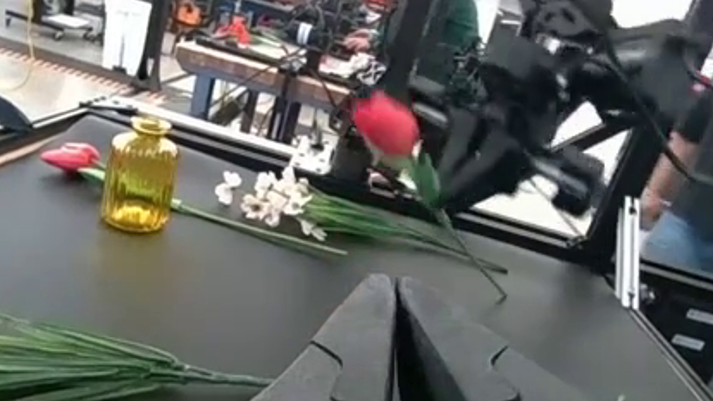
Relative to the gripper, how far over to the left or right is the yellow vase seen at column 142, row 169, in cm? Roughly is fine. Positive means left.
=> 19
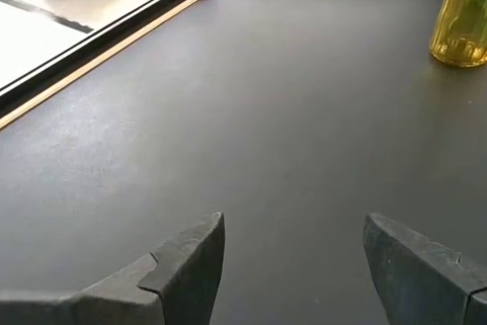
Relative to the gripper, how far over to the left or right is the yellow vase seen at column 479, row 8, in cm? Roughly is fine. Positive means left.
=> -17
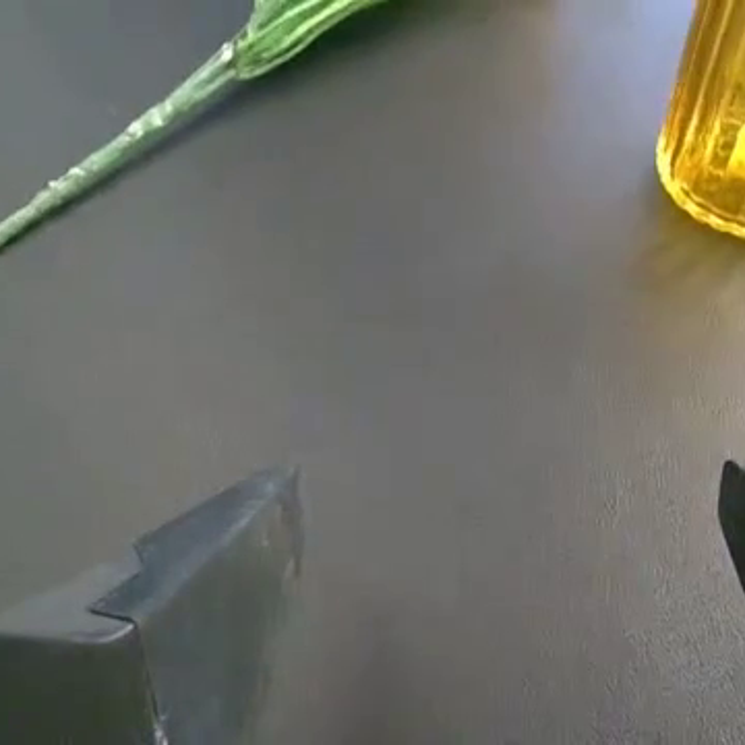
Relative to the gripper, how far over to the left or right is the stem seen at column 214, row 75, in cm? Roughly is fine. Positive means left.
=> 10
